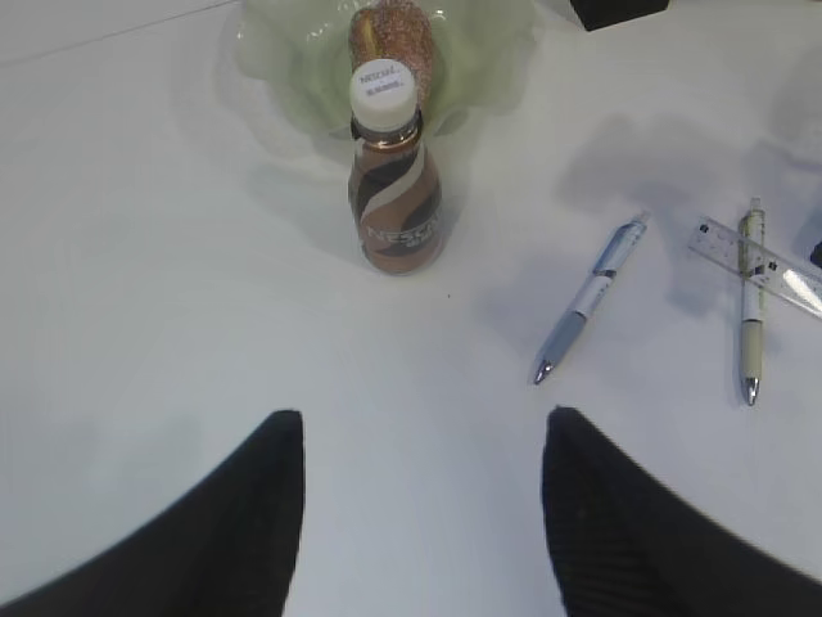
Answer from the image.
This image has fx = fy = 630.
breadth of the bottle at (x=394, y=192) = 5cm
